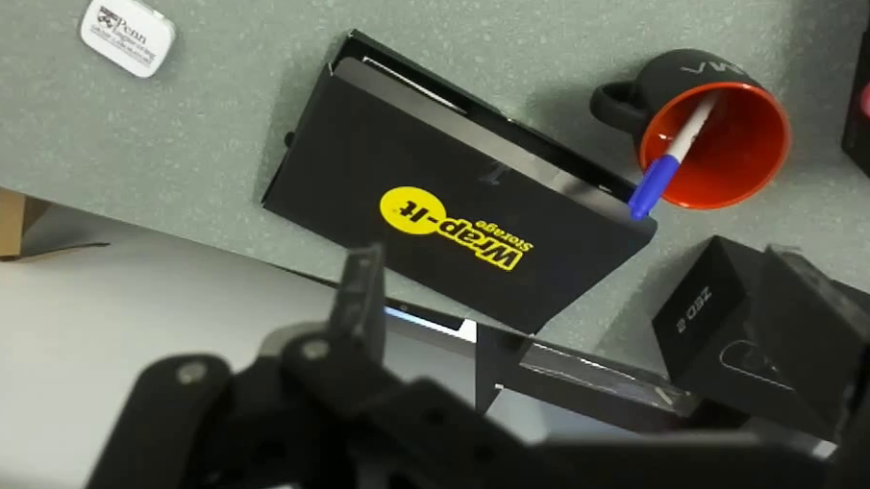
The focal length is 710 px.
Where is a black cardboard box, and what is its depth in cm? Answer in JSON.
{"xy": [720, 366], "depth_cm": 54.0}
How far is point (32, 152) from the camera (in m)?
0.577
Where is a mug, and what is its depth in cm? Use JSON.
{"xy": [737, 155], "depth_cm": 47.9}
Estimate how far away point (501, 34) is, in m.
0.501
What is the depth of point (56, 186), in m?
0.591
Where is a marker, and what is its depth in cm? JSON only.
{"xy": [660, 172], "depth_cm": 44.2}
